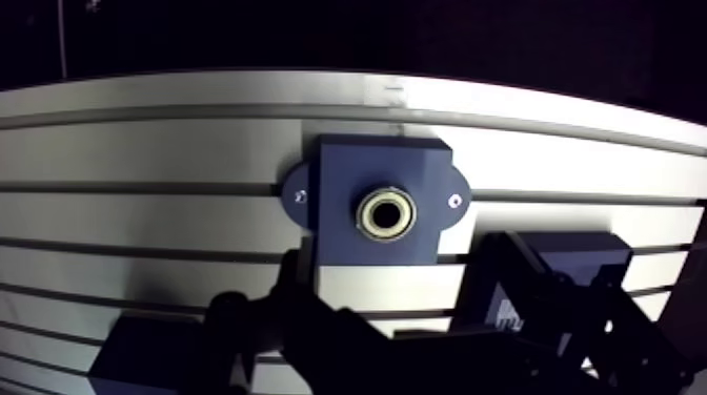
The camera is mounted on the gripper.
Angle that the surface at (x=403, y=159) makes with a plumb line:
87 degrees
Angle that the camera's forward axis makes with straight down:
24 degrees
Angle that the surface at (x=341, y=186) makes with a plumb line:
89 degrees
